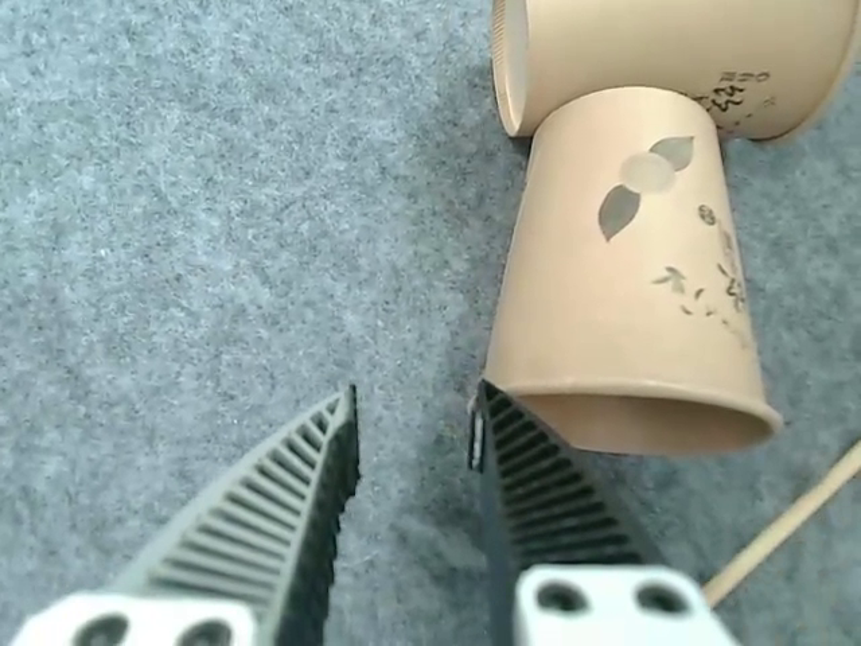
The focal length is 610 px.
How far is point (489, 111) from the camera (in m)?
0.192
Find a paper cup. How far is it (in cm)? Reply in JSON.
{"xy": [623, 342], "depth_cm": 12.2}
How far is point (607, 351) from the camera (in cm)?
12.2
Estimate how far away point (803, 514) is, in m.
0.182
